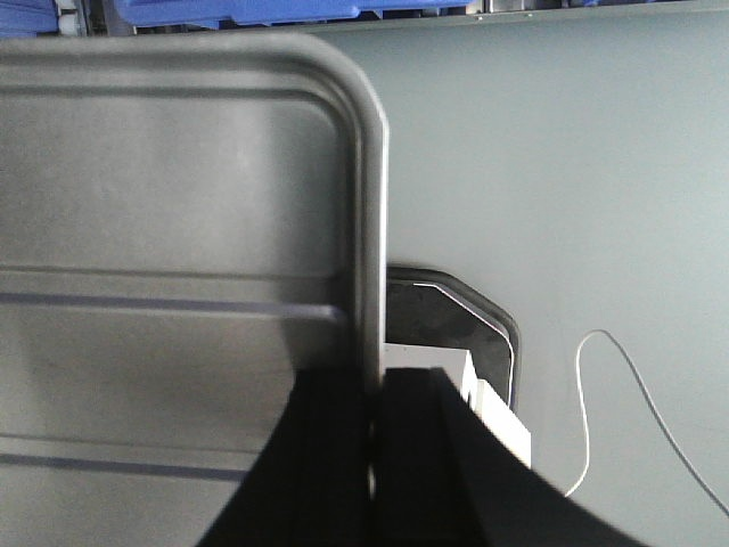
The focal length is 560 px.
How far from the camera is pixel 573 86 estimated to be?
91.8 centimetres

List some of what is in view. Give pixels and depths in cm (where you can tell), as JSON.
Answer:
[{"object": "thin white cable", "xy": [648, 399]}, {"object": "silver tray", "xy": [172, 171], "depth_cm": 11.8}]

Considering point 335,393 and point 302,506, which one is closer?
point 302,506

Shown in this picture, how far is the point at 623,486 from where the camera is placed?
3.572ft

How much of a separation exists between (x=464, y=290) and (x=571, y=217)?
8.99 inches

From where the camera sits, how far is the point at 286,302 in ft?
0.38

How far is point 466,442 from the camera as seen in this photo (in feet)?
0.29

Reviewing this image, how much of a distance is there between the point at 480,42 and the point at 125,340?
96.0cm

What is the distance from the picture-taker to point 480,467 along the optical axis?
8.1cm

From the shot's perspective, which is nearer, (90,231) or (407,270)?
(90,231)

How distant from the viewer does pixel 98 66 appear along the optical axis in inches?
4.34

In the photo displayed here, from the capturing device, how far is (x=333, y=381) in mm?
108

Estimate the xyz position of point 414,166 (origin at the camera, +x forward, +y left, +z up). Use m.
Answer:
(1.037, -0.091, 0.165)

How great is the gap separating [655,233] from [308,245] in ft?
3.10

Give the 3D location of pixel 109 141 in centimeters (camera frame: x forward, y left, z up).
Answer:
(11.8, 5.4, 2.4)

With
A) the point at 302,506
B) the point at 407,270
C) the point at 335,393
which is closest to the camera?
the point at 302,506

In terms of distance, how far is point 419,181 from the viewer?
1012 mm

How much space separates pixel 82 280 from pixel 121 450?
43mm
